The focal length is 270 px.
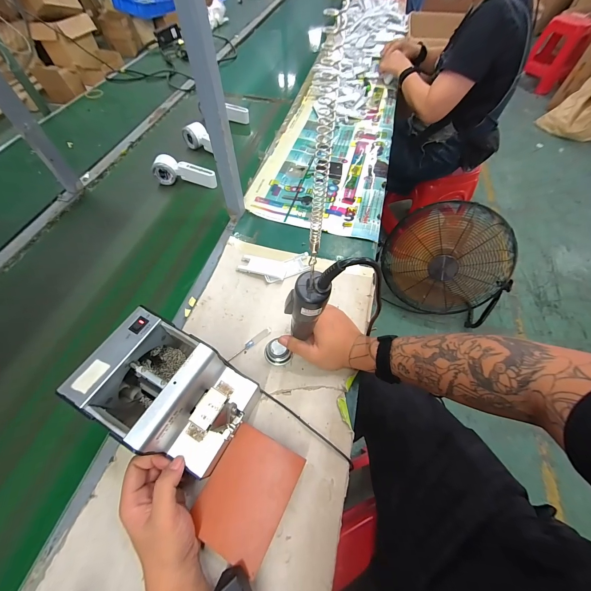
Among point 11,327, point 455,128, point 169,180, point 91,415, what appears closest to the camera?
point 91,415

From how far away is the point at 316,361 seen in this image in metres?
0.412

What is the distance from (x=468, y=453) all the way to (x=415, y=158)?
1.123 metres

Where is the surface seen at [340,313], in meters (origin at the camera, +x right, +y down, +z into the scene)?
(0.077, 0.032, 0.459)

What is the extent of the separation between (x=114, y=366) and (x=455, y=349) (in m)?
0.396

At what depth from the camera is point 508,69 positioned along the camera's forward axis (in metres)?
0.887

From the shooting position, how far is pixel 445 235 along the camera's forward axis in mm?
1151

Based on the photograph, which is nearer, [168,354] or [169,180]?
[168,354]

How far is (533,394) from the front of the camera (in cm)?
25.2

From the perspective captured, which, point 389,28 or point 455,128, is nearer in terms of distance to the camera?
point 455,128

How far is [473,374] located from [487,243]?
108.9cm

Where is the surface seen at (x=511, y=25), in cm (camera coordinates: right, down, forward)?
(65.8, -82.1, 81.0)

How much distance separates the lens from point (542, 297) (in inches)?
59.47

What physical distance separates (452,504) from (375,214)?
0.568m

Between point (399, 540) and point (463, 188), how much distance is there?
1.441 metres

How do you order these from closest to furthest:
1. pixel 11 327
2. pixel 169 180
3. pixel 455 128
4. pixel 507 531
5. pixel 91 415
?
pixel 91 415 < pixel 507 531 < pixel 11 327 < pixel 169 180 < pixel 455 128

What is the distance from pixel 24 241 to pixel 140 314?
0.529 meters

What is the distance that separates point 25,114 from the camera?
565 millimetres

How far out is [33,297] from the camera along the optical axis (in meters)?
0.600

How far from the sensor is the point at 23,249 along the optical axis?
0.604 meters

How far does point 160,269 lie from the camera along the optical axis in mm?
575

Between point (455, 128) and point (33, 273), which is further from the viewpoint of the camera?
point (455, 128)

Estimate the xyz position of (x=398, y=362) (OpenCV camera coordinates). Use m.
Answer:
(0.140, 0.091, 0.361)
